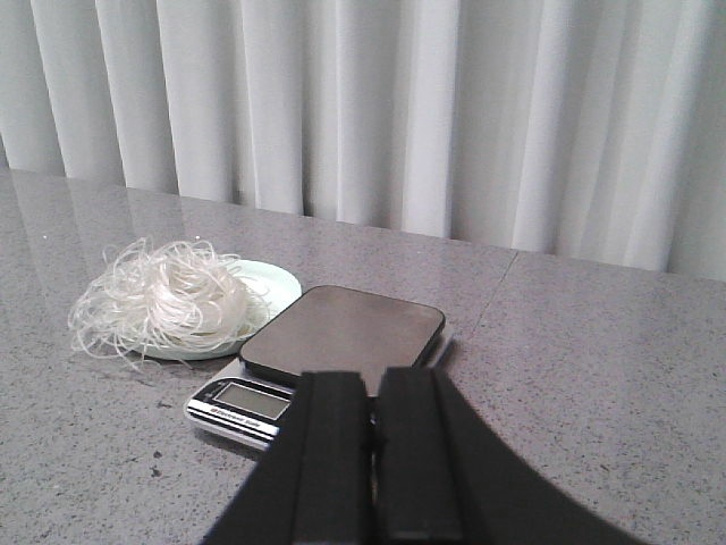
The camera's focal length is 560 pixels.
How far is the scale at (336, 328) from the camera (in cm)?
47.7
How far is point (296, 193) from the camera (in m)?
0.871
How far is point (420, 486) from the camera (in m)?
0.077
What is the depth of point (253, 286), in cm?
60.9
